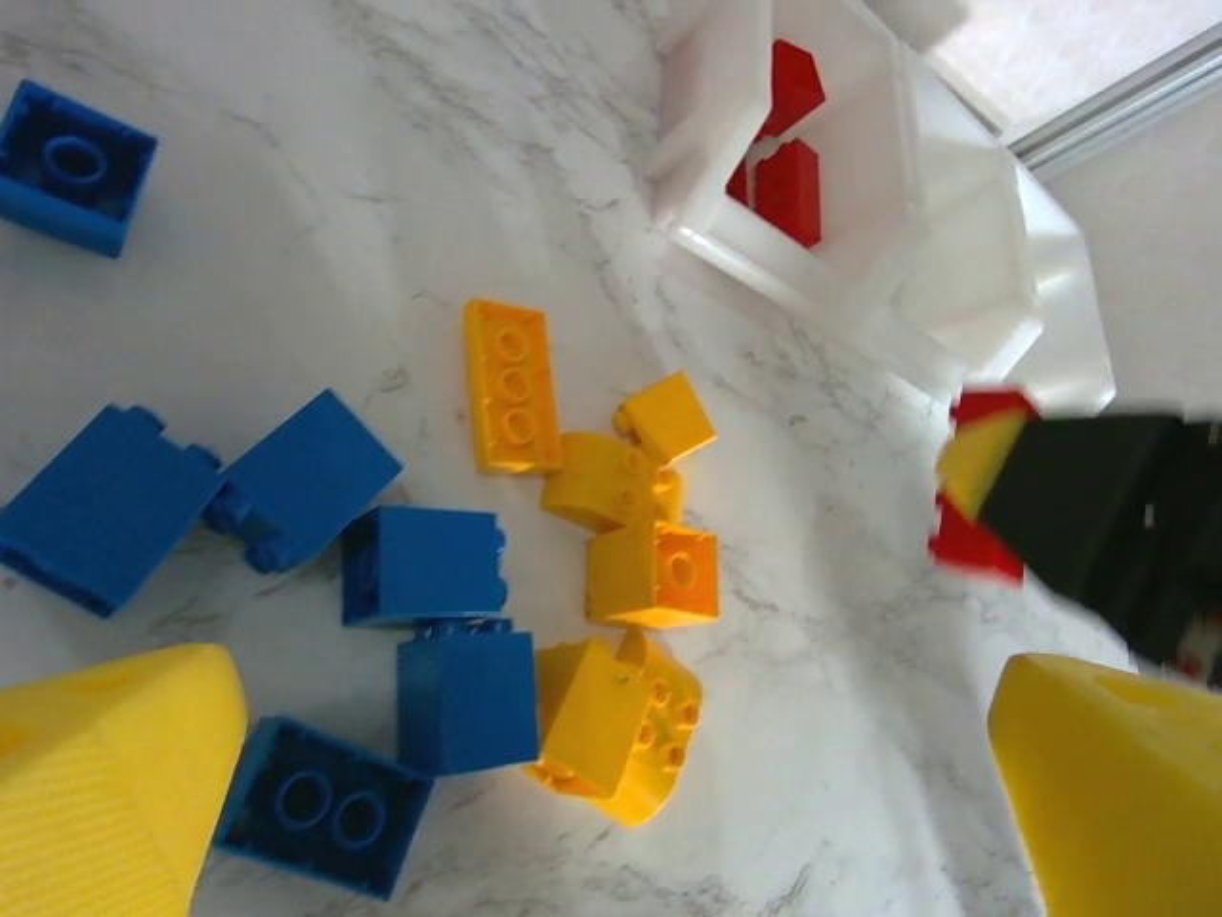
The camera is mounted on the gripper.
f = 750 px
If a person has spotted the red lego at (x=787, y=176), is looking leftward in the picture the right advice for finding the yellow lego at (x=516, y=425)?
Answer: yes
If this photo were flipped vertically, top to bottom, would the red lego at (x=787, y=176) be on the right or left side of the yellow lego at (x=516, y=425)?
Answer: right
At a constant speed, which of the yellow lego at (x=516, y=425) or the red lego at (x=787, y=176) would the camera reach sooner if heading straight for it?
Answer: the yellow lego
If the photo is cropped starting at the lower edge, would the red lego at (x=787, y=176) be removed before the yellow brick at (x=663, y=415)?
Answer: no
